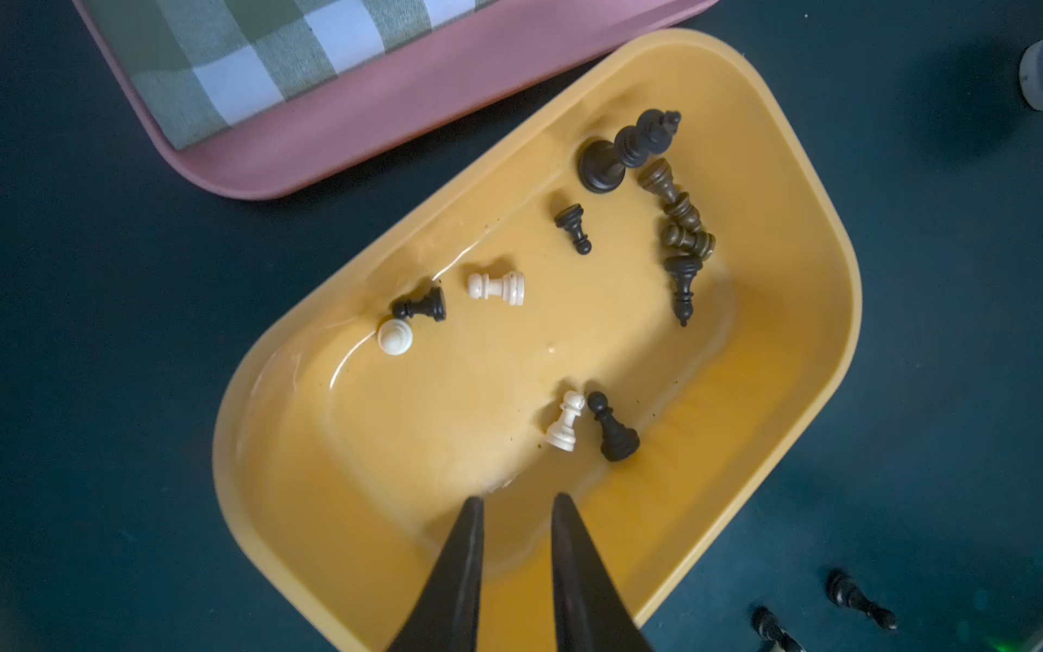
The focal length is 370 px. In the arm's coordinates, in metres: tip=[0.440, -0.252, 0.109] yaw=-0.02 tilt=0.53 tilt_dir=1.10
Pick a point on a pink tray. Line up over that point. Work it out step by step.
Pink tray: at (519, 42)
Spot straight below the gripper: (471, 426)
Offset right in the picture ~ 0.021 m
Offset up in the picture ~ 0.173 m
Picture right, in the arm's axes = (cos(yaw), sin(yaw)) = (cos(-0.02), sin(-0.02)) = (1.000, -0.020)
Picture up, in the arm's axes = (-sin(yaw), cos(yaw)) = (0.020, 1.000)
Move = offset right * picture right + offset up * picture up = 0.021 * (1.000, -0.020) + 0.173 * (0.020, 1.000) = (0.024, 0.173) m
Target = tip + move = (0.440, -0.252) + (0.024, 0.173) = (0.464, -0.079) m
Length of the move = sqrt(0.024**2 + 0.173**2) = 0.175 m
Lined up before moving (within 0.02 m)? 0.175 >= 0.02, so no
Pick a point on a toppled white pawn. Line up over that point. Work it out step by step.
Toppled white pawn: at (483, 286)
Spot straight below the gripper: (471, 426)
Offset right in the picture ~ 0.005 m
Offset up in the picture ~ 0.065 m
Picture right, in the arm's axes = (cos(yaw), sin(yaw)) = (cos(-0.02), sin(-0.02)) = (1.000, -0.020)
Picture up, in the arm's axes = (-sin(yaw), cos(yaw)) = (0.020, 1.000)
Move = offset right * picture right + offset up * picture up = 0.005 * (1.000, -0.020) + 0.065 * (0.020, 1.000) = (0.006, 0.065) m
Target = tip + move = (0.440, -0.252) + (0.006, 0.065) = (0.446, -0.187) m
Length of the move = sqrt(0.006**2 + 0.065**2) = 0.065 m
Lined up before moving (within 0.02 m)? 0.065 >= 0.02, so no
